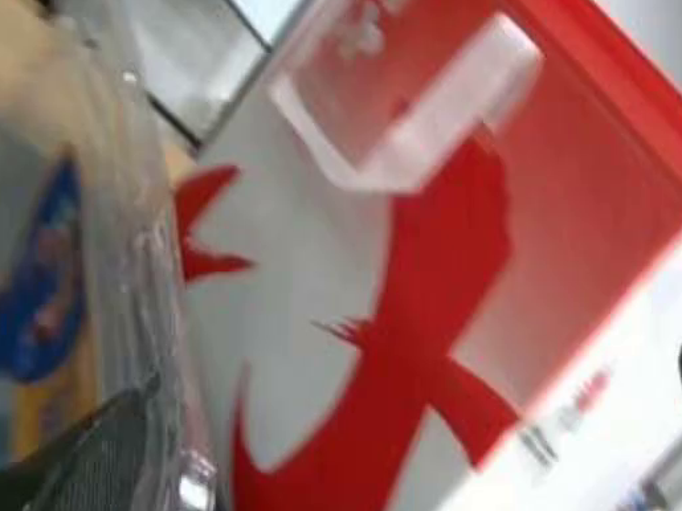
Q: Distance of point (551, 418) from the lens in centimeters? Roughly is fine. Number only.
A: 31
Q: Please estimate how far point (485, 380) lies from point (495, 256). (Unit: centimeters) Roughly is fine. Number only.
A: 5
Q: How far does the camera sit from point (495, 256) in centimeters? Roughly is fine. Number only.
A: 31
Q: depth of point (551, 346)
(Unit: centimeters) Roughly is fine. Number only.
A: 29
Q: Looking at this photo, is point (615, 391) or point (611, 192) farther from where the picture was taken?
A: point (615, 391)
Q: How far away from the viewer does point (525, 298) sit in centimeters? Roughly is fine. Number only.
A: 30
